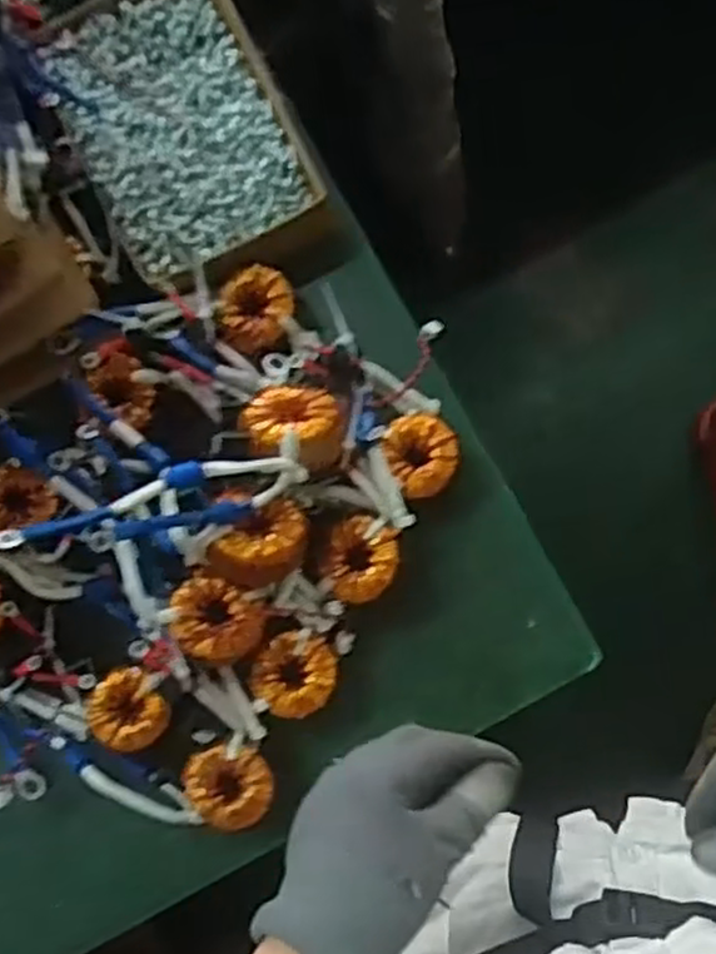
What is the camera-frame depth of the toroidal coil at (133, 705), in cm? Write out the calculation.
Edge pixels: (129, 666), (129, 755)
Actual span across the view ≈ 5.9 cm
Span in pixels = 755 − 666 = 89 px
Focal length ≈ 890 px
Distance from the camera = focal length × actual span ÷ span in pixels = 890 × 5.9 ÷ 89 = 59.0 cm
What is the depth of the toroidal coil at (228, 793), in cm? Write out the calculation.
Edge pixels: (181, 783), (275, 783)
Actual span across the view ≈ 6.2 cm
Span in pixels = 275 − 181 = 94 px
Distance from the camera = focal length × actual span ÷ span in pixels = 890 × 6.2 ÷ 94 = 58.7 cm
